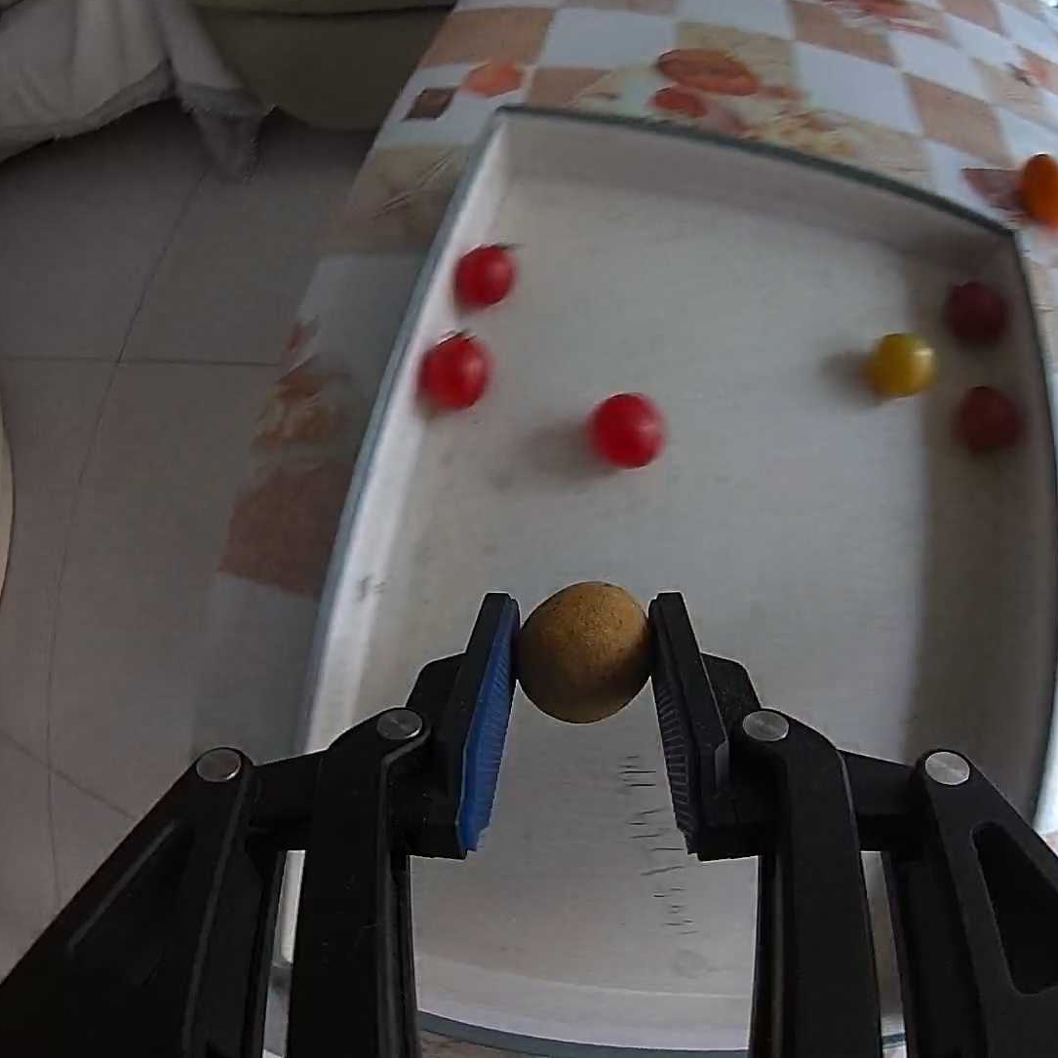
**Is the brown fruit @ (586, 650)'s width under 17 millimeters? True or false?**
False

**Is the red cherry tomato @ (624, 426)'s width under 10 millimeters? True or false?**
False

**whats closer to the camera the red cherry tomato @ (624, 426) or the brown fruit @ (586, 650)**
Pretty sure it's the brown fruit.

**please estimate depth for the white tray
A rough figure will do.**
Roughly 173 millimeters.

